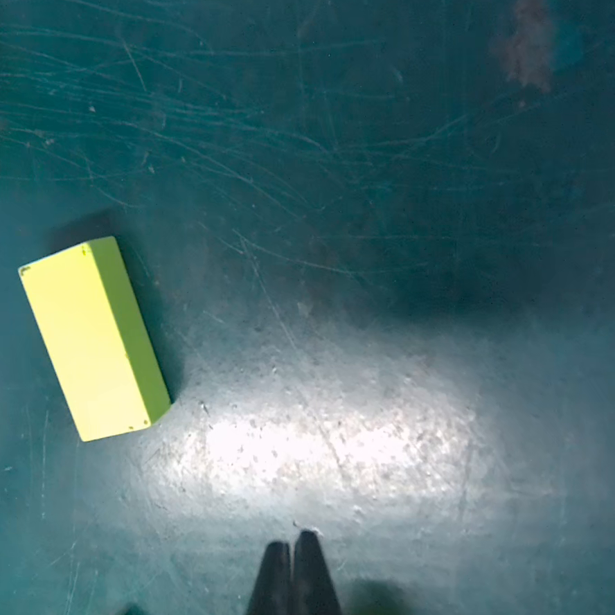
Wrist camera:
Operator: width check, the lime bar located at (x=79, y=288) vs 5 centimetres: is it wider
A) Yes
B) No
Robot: B
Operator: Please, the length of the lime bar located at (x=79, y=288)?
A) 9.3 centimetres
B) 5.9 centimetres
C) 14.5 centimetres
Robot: B
